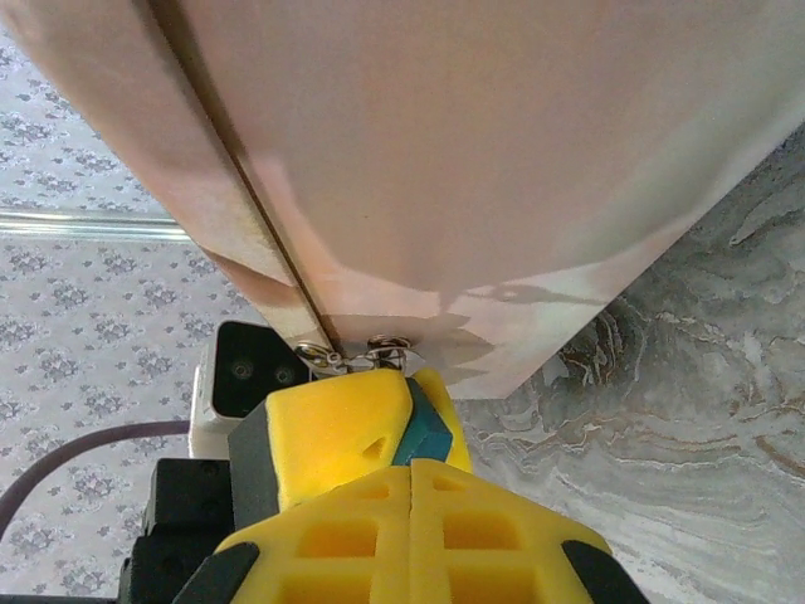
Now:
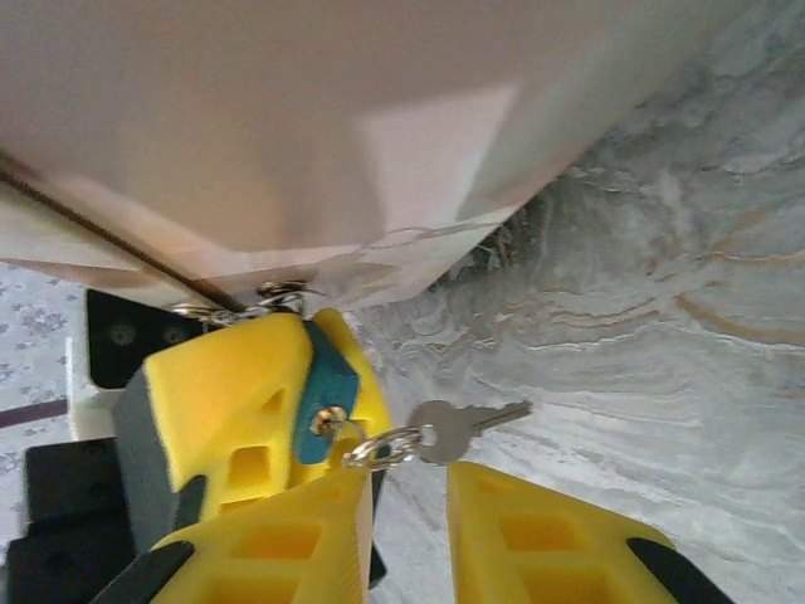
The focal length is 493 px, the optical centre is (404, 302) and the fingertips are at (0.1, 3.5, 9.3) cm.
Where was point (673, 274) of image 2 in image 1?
[753, 418]
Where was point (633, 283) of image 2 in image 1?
[717, 419]
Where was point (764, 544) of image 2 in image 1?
out of view
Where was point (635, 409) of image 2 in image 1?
[715, 531]
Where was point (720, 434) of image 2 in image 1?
[796, 567]
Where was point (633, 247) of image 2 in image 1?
[718, 389]
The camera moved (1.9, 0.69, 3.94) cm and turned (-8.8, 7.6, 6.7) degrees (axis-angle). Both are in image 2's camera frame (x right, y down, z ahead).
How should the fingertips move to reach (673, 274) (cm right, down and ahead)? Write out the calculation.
Same point in image 1: (753, 418)
Lens distortion: small
With the camera's turn undone = (753, 418) rotated by (8.8, -7.6, -6.7) degrees = (664, 301)
Shift in y = 301 - 274 = 27 px
Pixels from centre = 301 - 302 = -1 px
Depth = (focal length × move down - pixels from centre × move ahead) / shift = (493 × 0.69 - (-1) × 3.94) / 27 = (340.17 - (-3.94)) / 27 = 344.11 / 27 = 12.7 cm
Right of the camera = (x - centre x) × depth / focal length = (673 - 404) × 12.7 / 493 = 6.9 cm
Down from the camera = (y - centre y) × depth / focal length = (274 - 302) × 12.7 / 493 = -0.7 cm
From the fingertips = (right, down, depth) - fingertips = (6.9, -0.7, 12.7) - (0.1, 3.5, 9.3) = (6.8, -4.2, 3.4) cm
Would closing now pinch that exact spot? no
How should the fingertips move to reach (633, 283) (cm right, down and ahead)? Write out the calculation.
Same point in image 1: (717, 419)
Lens distortion: small
With the camera's turn undone = (717, 419) rotated by (8.8, -7.6, -6.7) degrees = (633, 306)
Shift in y = 306 - 283 = 23 px
Pixels from centre = 306 - 302 = 4 px
Depth = (focal length × move down - pixels from centre × move ahead) / shift = (493 × 0.69 - 4 × 3.94) / 23 = (340.17 - 15.76) / 23 = 324.41 / 23 = 14.1 cm
Right of the camera = (x - centre x) × depth / focal length = (633 - 404) × 14.1 / 493 = 6.5 cm
Down from the camera = (y - centre y) × depth / focal length = (283 - 302) × 14.1 / 493 = -0.5 cm
From the fingertips = (right, down, depth) - fingertips = (6.5, -0.5, 14.1) - (0.1, 3.5, 9.3) = (6.4, -4.0, 4.8) cm
Would closing now pinch that exact spot? no
